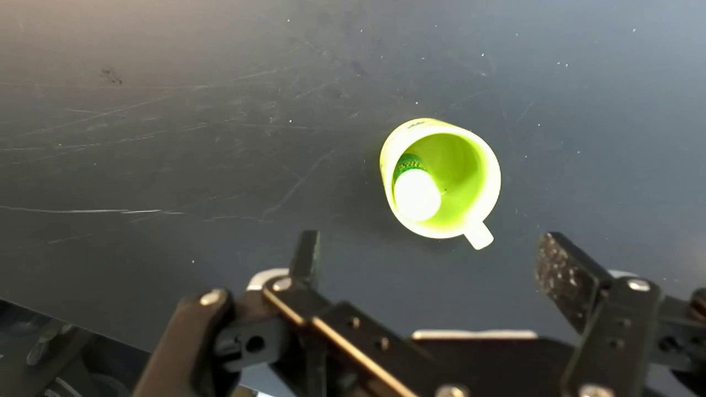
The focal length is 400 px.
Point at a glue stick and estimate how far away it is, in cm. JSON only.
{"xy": [417, 194], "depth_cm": 28.3}
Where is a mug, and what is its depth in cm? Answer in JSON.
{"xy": [490, 200], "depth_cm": 30.7}
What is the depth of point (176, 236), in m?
0.419
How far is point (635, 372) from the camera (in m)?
0.076
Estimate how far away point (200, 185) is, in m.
0.404
